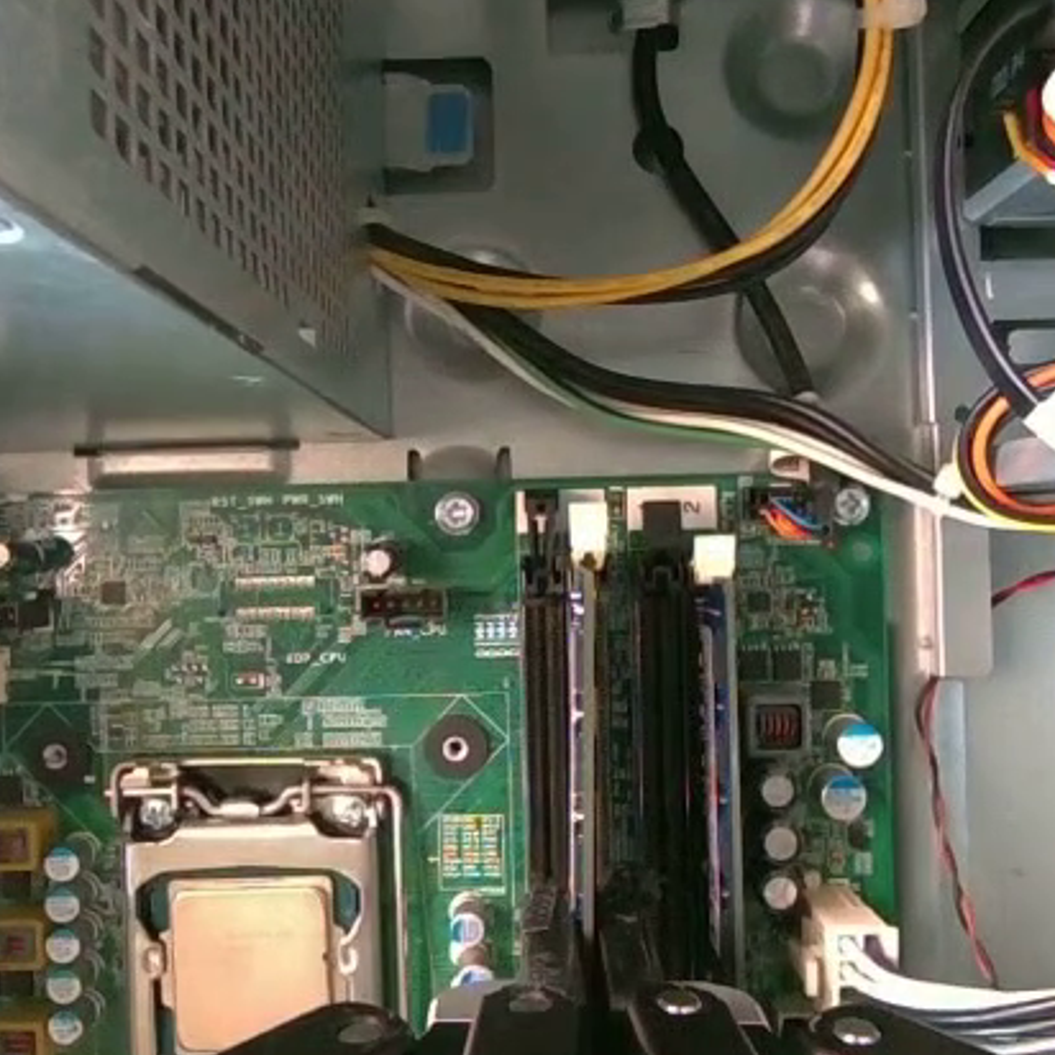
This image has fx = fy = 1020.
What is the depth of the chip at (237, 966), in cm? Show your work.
True size ≈ 3.0 cm
Edge pixels: (167, 966), (334, 966)
Apparent size = 334 − 167 = 167 px
Distance from the camera = focal length × true size ÷ apparent size = 1020 × 3.0 ÷ 167 = 18.3 cm
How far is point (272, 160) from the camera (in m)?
0.12
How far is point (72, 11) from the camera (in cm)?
6.4
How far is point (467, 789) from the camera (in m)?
0.19
